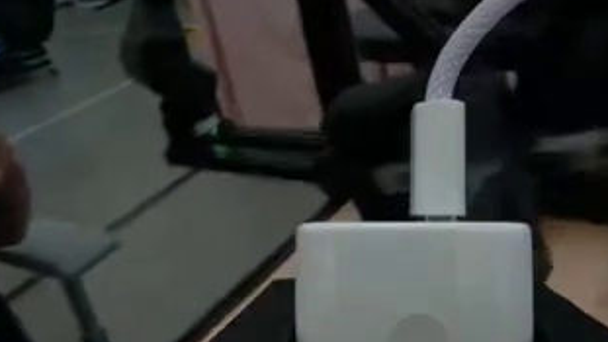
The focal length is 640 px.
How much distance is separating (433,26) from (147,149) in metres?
2.81

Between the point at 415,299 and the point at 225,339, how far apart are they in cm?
2.5

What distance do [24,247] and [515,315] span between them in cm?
96.5

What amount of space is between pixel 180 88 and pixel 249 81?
207.1cm

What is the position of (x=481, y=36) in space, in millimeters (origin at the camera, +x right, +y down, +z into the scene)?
(31, -23, 109)

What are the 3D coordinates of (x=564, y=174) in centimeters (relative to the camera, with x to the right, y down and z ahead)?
(7.2, 0.1, 16.9)

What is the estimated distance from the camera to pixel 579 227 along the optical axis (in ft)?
1.55

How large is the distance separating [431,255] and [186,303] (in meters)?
2.01

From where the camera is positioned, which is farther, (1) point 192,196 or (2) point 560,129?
(1) point 192,196

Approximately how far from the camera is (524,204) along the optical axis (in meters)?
0.14

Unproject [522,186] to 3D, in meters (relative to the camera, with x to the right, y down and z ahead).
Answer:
(0.053, 0.004, 0.149)

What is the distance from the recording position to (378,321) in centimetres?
8.0

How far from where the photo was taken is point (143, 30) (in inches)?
28.37

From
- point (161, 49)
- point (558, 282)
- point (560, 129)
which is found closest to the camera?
point (560, 129)

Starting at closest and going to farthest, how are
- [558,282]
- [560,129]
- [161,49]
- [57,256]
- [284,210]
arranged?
1. [560,129]
2. [558,282]
3. [161,49]
4. [57,256]
5. [284,210]

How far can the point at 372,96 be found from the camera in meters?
0.19

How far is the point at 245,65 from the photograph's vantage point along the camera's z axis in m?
2.75

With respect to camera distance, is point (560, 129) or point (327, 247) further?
point (560, 129)

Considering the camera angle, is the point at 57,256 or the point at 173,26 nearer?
the point at 173,26

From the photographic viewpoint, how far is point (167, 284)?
2.13 m

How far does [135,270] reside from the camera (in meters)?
2.25

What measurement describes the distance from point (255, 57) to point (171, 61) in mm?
1996

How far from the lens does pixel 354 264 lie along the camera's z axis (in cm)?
8.2
